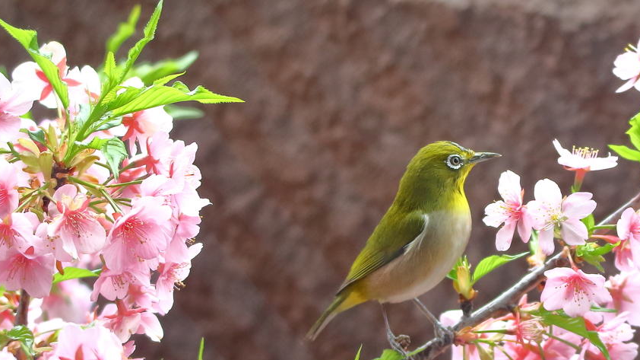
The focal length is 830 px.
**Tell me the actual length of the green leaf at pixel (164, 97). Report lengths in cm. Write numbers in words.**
Four centimetres

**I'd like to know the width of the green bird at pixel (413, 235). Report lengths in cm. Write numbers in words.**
Four centimetres

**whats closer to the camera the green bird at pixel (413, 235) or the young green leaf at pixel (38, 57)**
The young green leaf

